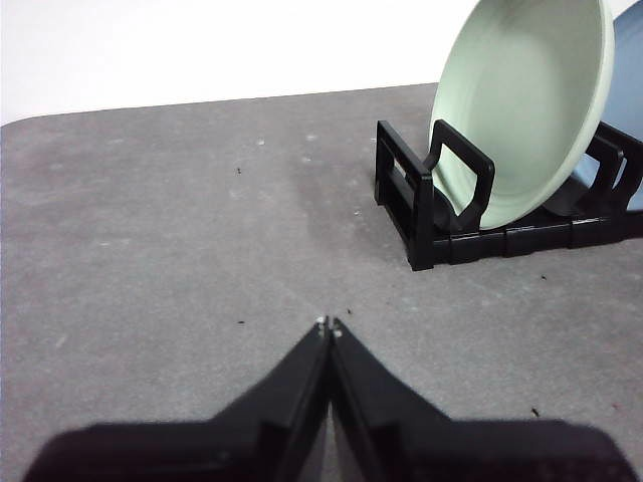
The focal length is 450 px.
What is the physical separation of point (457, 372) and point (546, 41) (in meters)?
0.248

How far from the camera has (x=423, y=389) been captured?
0.831 ft

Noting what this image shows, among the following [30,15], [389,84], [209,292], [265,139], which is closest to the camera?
[209,292]

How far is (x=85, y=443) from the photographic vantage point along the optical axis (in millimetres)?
54

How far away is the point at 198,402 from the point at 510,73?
336 mm

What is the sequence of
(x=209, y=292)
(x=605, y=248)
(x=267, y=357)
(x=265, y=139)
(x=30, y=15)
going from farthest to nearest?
(x=30, y=15) > (x=265, y=139) > (x=605, y=248) > (x=209, y=292) > (x=267, y=357)

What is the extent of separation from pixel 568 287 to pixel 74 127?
635 millimetres

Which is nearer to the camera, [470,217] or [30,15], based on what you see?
[470,217]

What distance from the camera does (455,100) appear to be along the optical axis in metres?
0.426

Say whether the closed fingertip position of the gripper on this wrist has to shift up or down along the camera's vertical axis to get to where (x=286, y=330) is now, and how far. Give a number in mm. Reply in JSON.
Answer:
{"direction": "down", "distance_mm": 31}

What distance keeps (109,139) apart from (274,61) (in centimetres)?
27.7

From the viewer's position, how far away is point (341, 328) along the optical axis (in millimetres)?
122

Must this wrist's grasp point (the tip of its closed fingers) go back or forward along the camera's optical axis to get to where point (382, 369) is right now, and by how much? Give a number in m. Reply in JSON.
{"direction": "back", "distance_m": 0.035}

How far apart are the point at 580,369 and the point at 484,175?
0.141 m

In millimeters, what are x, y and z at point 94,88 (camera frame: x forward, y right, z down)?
(686, -350, -229)

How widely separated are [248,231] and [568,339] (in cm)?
25.3

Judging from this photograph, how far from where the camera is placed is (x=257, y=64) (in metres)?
0.712

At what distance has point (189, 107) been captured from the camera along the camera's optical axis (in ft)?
2.278

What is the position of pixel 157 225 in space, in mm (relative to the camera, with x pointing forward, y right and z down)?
(406, -153, -14)

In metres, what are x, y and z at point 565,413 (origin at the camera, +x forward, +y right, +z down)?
(0.237, 0.122, 0.089)

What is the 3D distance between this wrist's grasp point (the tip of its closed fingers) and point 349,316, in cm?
17.2

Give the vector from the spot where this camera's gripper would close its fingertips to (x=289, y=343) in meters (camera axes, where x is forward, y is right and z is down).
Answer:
(0.151, -0.024, 0.037)

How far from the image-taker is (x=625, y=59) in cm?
40.6

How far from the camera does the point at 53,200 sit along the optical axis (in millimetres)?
453

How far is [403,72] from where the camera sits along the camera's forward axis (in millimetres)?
761

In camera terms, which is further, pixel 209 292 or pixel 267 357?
pixel 209 292

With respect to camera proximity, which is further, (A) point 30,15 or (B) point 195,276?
(A) point 30,15
